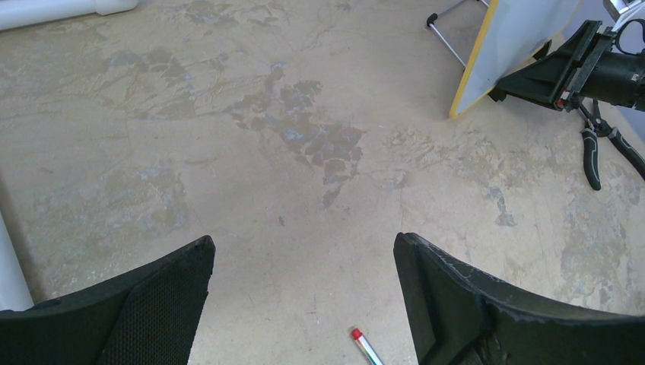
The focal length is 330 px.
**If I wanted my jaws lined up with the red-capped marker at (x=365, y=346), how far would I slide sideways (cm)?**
4.7 centimetres right

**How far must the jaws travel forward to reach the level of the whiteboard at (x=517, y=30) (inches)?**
13.3 inches

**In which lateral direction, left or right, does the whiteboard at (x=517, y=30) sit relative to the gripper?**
right

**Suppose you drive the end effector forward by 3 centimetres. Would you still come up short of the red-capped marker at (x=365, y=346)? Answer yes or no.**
no

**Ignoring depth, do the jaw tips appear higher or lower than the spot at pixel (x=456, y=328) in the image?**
higher

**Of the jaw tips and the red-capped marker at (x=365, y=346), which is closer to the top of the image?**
the jaw tips

